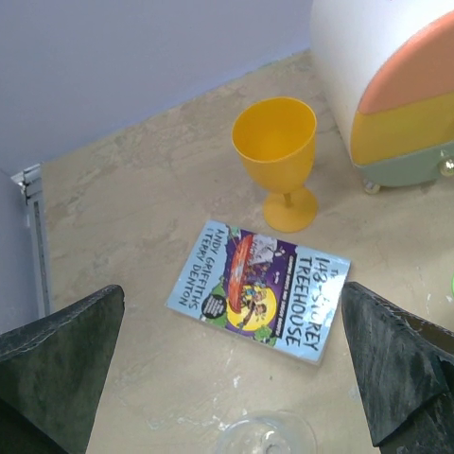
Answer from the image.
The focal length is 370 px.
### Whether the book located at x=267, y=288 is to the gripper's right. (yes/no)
yes

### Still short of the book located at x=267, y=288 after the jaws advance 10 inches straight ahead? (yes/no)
no

